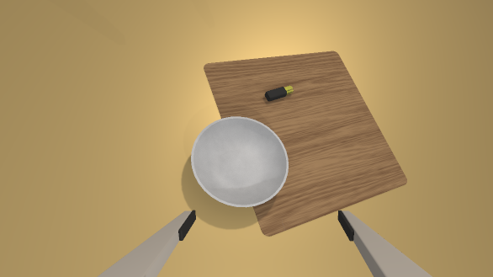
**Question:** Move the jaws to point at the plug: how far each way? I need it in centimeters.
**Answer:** Right: 1.6 centimeters; up: 7.7 centimeters

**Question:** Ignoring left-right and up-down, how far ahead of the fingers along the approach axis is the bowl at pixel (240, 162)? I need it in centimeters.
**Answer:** 21.0 centimeters

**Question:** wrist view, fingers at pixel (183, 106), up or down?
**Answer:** Up

